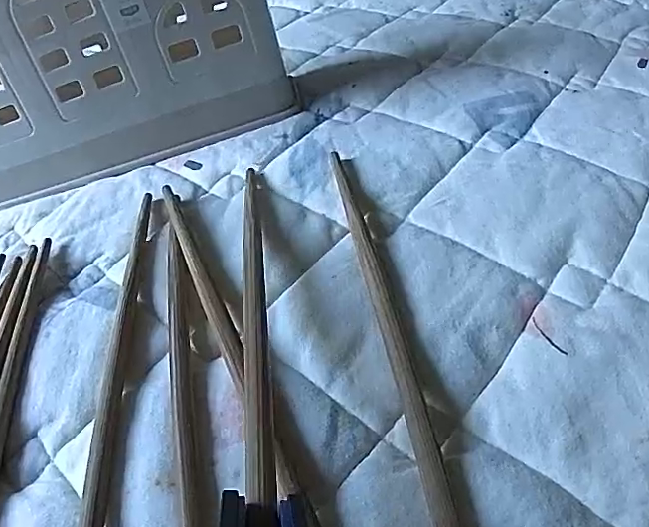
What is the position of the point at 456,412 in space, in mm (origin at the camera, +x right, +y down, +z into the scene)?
(37, 40, 163)

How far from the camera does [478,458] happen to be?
0.493ft

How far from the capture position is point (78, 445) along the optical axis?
179 mm

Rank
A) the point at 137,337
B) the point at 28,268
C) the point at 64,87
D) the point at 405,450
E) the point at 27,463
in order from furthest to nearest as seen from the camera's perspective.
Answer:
1. the point at 64,87
2. the point at 28,268
3. the point at 137,337
4. the point at 27,463
5. the point at 405,450

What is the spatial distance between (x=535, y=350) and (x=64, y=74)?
0.819ft

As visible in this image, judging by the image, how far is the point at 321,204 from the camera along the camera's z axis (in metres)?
0.251

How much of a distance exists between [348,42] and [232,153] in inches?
5.73

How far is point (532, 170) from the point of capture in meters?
0.242

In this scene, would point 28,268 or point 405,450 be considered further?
point 28,268

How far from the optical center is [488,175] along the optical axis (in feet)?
0.801

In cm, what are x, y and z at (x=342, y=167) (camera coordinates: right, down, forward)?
(0.8, -4.1, 26.3)

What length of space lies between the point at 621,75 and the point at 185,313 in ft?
0.843

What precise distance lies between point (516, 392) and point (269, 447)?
7.1 cm

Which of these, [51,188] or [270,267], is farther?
[51,188]

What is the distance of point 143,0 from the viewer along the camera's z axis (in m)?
0.265

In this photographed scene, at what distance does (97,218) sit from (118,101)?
0.063 m

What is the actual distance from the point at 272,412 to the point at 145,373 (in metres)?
0.053

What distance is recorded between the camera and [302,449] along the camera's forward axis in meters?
0.163

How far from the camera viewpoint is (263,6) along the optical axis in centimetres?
28.5

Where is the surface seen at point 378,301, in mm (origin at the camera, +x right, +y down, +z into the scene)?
(17, 12, 197)

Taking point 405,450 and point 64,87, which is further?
point 64,87

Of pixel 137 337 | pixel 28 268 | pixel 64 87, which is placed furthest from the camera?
pixel 64 87

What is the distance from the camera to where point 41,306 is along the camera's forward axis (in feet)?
0.781
